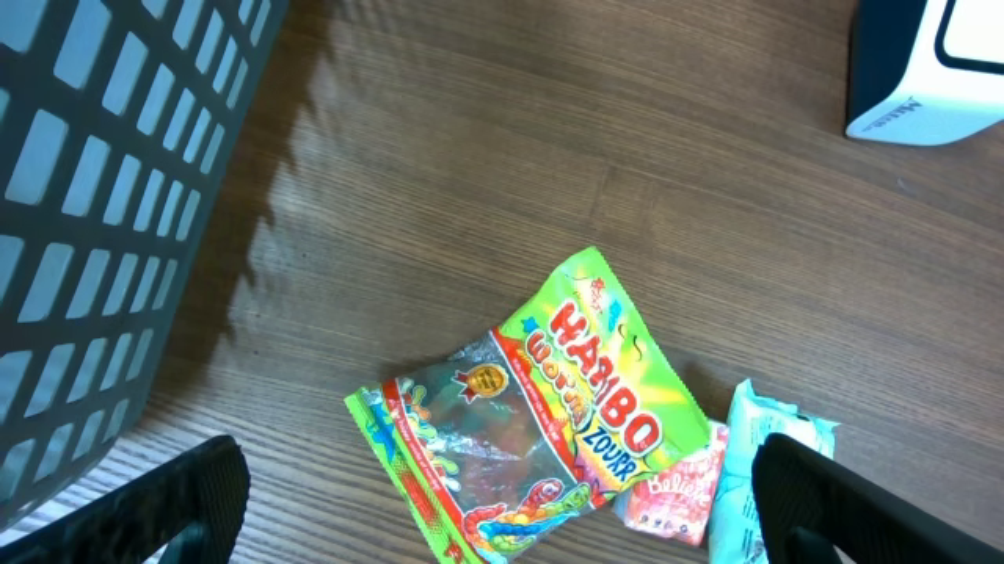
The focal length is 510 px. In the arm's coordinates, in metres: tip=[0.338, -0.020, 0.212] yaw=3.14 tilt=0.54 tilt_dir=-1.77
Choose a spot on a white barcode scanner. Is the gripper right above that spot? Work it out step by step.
White barcode scanner: at (926, 96)
Going straight down, the gripper lands at: (459, 365)
Offset right in the image ~ 0.281 m
Offset up in the image ~ 0.165 m
Image right, in the arm's axes = (cos(yaw), sin(yaw)) = (cos(3.14), sin(3.14)) = (-1.000, 0.002)
Image up, in the arm's axes = (-sin(yaw), cos(yaw)) = (-0.002, -1.000)
Move = offset right * image right + offset up * image up = 0.281 * (-1.000, 0.002) + 0.165 * (-0.002, -1.000) = (-0.281, -0.164) m
New position = tip + move = (0.338, -0.020) + (-0.281, -0.164) = (0.057, -0.184) m
Distance to move = sqrt((-0.281)**2 + (-0.164)**2) = 0.325 m
Lined up (within 0.02 m)? 0.325 >= 0.02, so no
